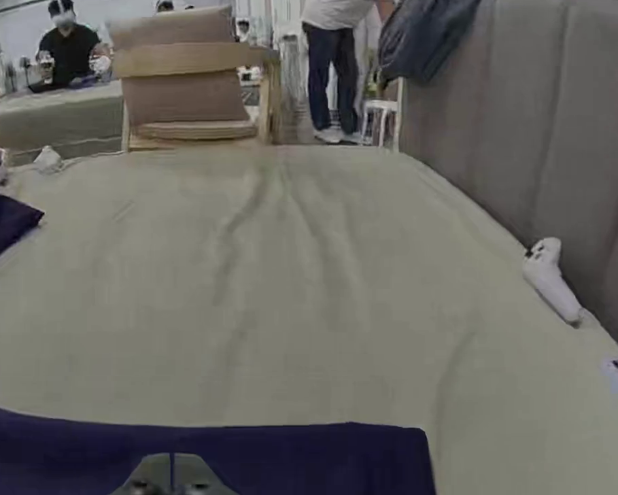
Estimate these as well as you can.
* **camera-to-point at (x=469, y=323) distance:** 382 millimetres
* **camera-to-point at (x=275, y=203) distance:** 580 millimetres
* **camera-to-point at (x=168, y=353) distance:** 292 millimetres
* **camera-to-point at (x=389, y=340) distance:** 345 millimetres
